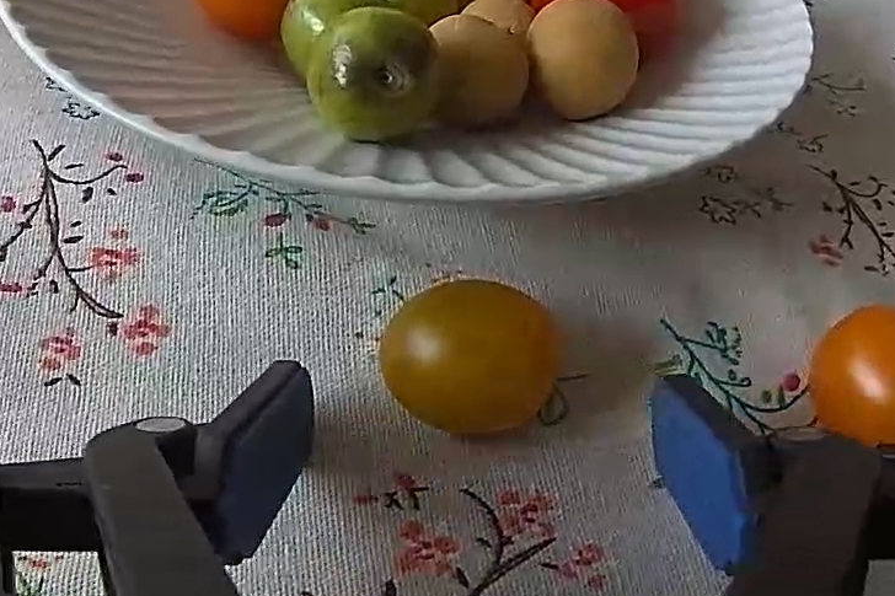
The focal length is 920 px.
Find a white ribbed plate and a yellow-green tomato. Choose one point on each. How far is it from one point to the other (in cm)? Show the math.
White ribbed plate: pixel (117, 25), depth: about 19.3 cm
Yellow-green tomato: pixel (470, 356), depth: about 15.4 cm
Offset across the image: about 10.3 cm
Depth offset = 19.3 - 15.4 = 3.9 cm
Distance = sqrt(offset across the image^2 + depth offset^2) = sqrt(10.3^2 + 3.9^2) = 11.0 cm
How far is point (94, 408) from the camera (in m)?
0.152
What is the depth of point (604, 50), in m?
0.197
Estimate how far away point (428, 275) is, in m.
0.189
